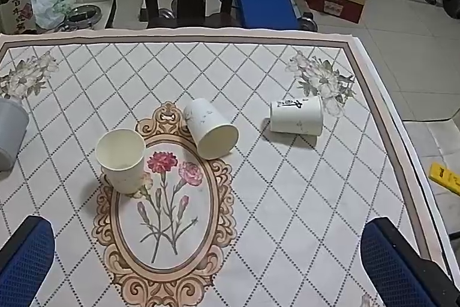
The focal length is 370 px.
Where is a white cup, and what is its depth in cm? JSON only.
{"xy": [210, 127], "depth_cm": 57.6}
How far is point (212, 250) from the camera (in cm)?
50.7
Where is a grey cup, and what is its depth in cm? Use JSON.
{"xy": [1, 132], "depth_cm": 54.9}
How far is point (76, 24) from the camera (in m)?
1.382
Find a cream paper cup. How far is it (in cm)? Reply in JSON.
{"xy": [121, 158], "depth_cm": 52.9}
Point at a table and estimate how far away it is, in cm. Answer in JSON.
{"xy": [286, 246], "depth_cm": 51.4}
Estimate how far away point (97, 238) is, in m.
0.511
